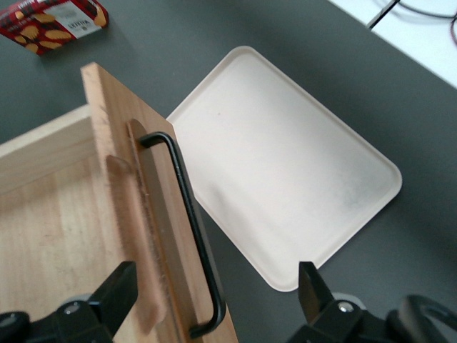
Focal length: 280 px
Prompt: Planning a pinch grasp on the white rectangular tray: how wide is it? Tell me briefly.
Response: Best guess: 271 millimetres.

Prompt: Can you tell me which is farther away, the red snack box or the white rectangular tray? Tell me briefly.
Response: I think the red snack box.

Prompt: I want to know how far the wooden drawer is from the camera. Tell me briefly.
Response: The camera is 313 millimetres from the wooden drawer.

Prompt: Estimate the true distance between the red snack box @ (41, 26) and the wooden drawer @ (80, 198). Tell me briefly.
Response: It comes to 536 millimetres.

